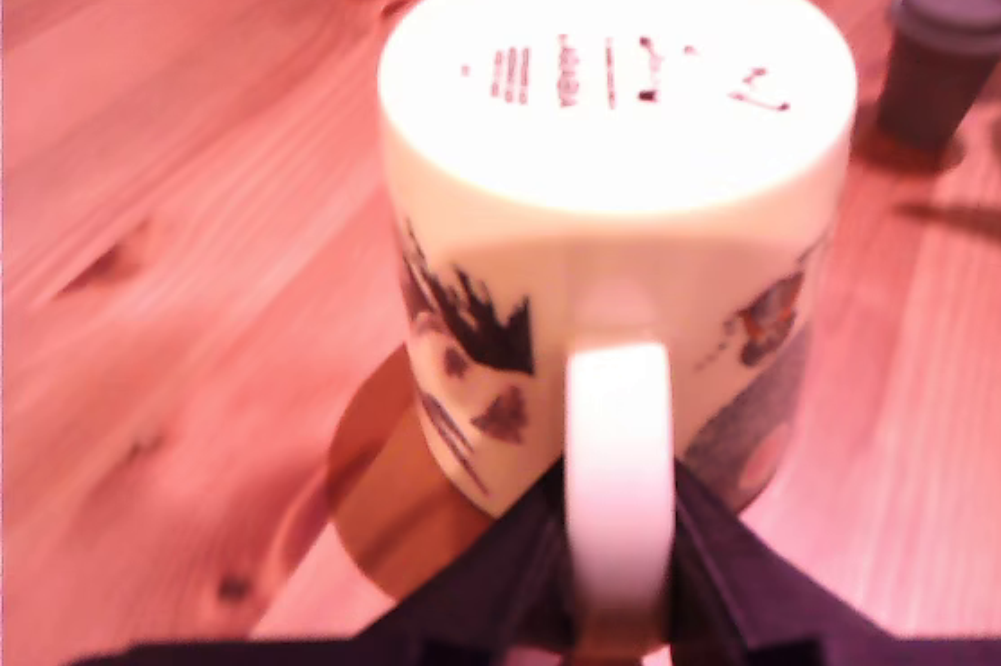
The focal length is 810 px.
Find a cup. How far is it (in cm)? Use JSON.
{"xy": [617, 121], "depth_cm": 11.4}
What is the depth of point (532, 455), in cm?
13.5
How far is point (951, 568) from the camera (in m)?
0.160
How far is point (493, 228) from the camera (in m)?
0.107
